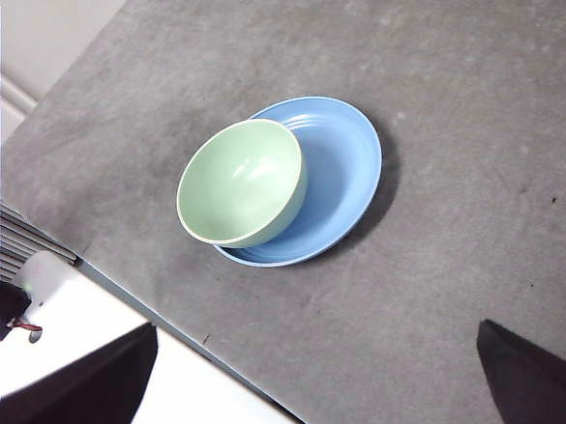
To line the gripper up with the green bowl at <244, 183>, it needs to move 80 millimeters left.
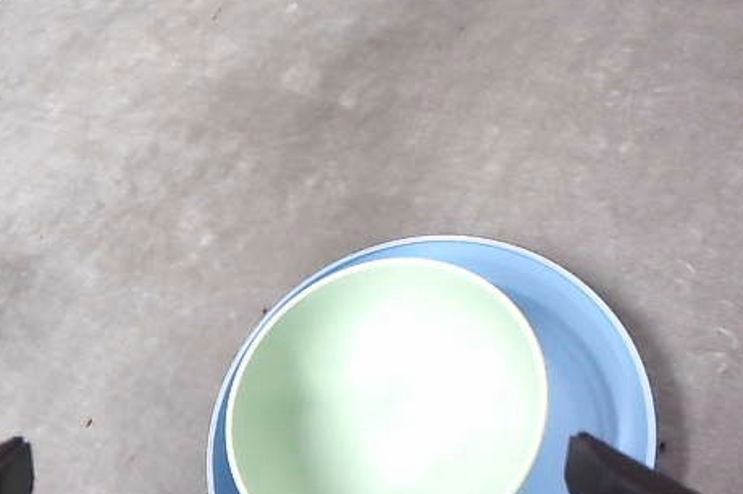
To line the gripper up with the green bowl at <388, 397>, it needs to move 41 millimeters right.
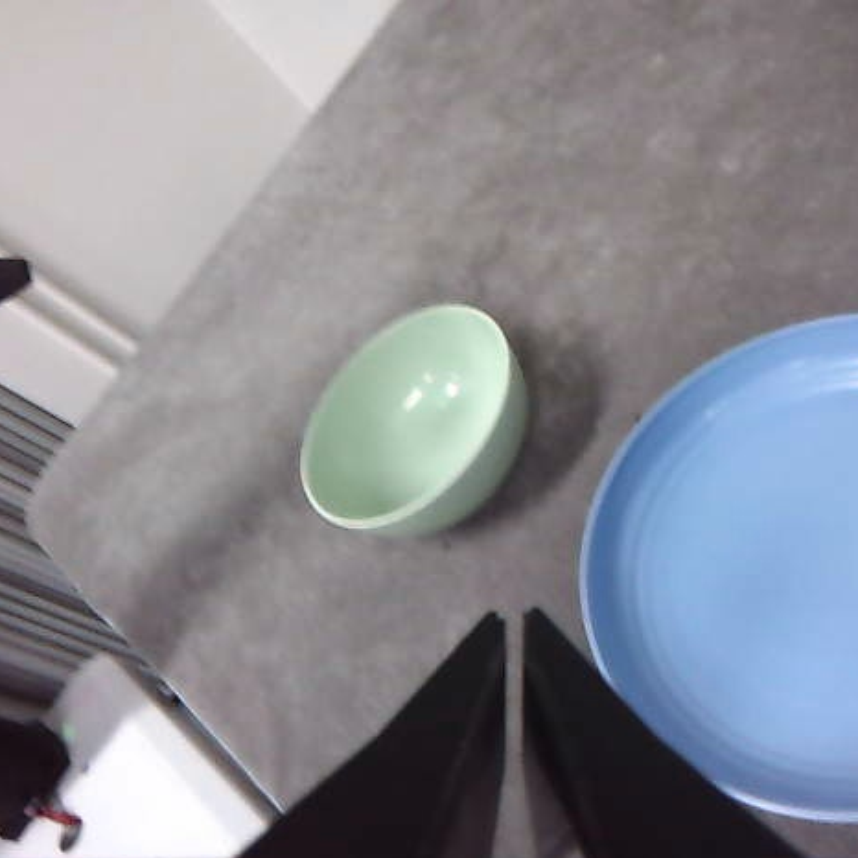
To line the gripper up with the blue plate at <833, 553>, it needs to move 125 millimeters right.
